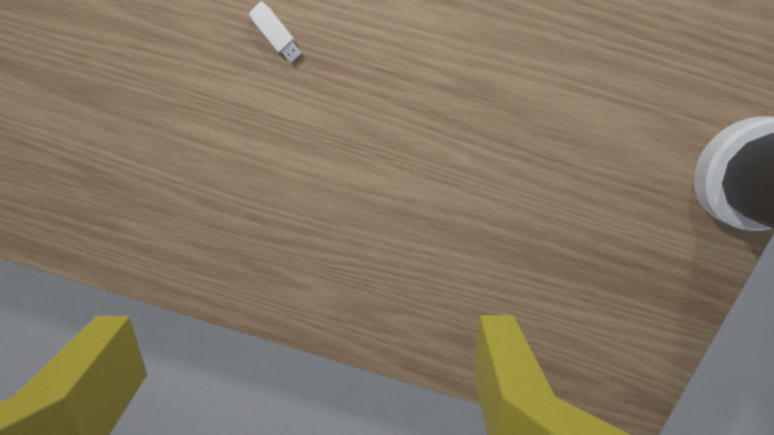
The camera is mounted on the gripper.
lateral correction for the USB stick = left
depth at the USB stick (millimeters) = 371
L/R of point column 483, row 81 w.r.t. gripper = right
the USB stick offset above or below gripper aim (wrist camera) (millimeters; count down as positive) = -51
